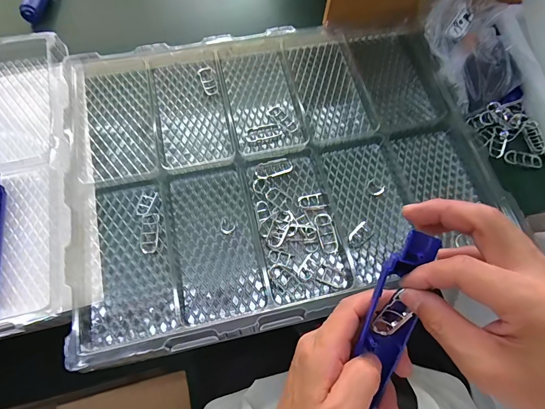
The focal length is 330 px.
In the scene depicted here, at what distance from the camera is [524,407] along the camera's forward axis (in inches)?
7.34

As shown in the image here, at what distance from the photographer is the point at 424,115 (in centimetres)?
50.7

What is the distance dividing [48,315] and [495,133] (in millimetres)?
631

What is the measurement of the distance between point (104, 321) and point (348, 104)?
444mm

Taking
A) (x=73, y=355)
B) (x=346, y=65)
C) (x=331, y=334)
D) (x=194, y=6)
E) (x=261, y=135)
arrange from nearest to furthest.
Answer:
(x=331, y=334), (x=73, y=355), (x=261, y=135), (x=346, y=65), (x=194, y=6)

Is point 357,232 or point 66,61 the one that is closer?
point 357,232

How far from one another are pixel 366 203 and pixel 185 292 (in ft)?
0.859

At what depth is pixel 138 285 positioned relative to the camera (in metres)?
0.397

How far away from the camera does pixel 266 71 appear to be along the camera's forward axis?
1.729ft

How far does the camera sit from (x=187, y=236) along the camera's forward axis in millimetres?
420

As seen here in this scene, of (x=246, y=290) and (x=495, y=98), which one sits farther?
(x=495, y=98)

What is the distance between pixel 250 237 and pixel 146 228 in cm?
13.4

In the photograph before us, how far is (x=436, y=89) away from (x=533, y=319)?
16.49 inches

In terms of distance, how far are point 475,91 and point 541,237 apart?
15.93 inches

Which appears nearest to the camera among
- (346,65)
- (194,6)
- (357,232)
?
(357,232)

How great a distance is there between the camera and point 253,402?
423 mm

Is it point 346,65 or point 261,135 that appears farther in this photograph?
point 346,65

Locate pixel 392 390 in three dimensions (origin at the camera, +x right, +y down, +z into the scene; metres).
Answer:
(0.097, 0.150, 0.267)

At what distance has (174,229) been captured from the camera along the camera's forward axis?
0.421m

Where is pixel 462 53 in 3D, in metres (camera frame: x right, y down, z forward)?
(0.299, -0.237, 0.521)

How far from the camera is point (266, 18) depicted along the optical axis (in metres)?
0.931

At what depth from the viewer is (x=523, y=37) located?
526 mm

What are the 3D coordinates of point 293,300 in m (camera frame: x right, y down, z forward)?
(0.025, 0.115, 0.397)
